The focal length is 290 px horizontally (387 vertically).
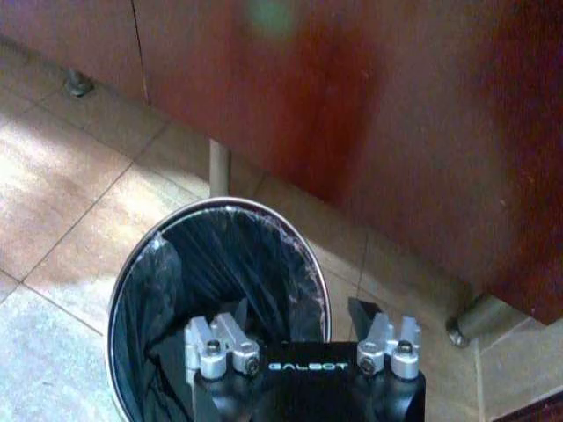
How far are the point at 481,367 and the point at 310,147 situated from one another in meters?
0.52

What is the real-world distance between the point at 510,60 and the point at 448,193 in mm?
150

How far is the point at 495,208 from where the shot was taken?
16.06 inches

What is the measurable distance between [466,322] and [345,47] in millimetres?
521

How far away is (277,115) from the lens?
1.514 feet

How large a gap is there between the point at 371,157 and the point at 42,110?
34.48 inches

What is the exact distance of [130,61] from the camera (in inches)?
20.41

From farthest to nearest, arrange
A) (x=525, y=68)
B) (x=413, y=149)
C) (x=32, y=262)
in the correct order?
(x=32, y=262) → (x=413, y=149) → (x=525, y=68)

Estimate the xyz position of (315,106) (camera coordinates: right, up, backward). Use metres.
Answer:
(0.047, 0.122, -0.429)

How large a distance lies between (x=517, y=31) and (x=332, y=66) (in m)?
0.20

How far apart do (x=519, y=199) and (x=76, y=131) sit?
3.167 ft

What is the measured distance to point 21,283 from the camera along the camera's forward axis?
558mm

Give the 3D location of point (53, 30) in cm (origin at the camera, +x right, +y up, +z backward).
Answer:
(-44.0, 26.5, -54.8)

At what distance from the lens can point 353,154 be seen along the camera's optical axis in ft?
1.47

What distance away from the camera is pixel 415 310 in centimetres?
67.9

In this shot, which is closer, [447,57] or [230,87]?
[447,57]

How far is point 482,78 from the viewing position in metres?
0.33

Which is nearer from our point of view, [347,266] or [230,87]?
[230,87]

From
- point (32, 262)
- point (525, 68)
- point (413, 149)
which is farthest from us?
point (32, 262)

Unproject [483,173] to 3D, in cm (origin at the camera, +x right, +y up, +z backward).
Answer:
(27.1, 4.3, -38.9)

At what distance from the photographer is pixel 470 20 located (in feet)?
1.02

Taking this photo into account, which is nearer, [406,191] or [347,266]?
[406,191]

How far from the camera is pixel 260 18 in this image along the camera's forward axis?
39.2 centimetres
